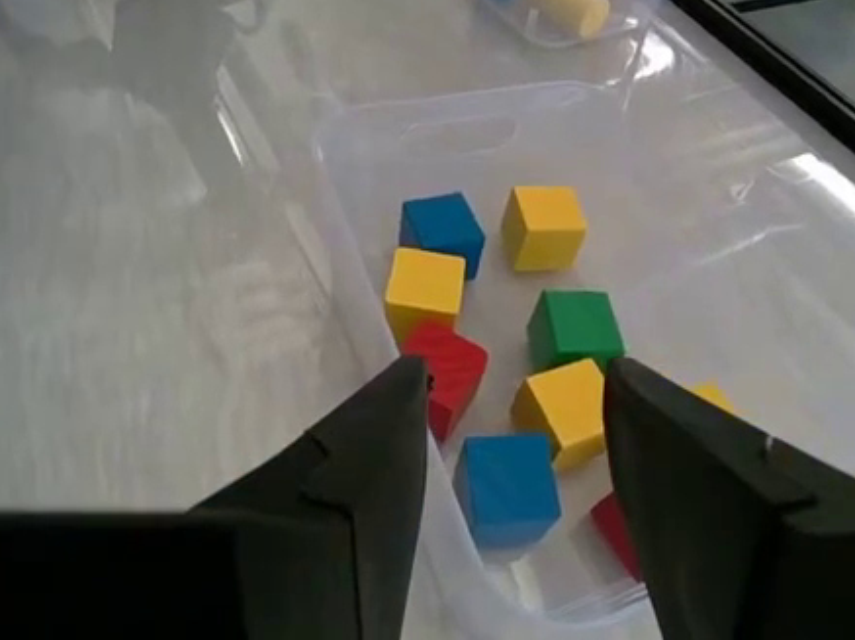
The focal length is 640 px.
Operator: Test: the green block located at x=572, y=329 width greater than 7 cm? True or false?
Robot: false
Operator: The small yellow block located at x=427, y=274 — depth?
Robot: Somewhere near 26.3 cm.
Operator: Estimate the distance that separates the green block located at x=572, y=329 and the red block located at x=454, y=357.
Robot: approx 5.1 cm
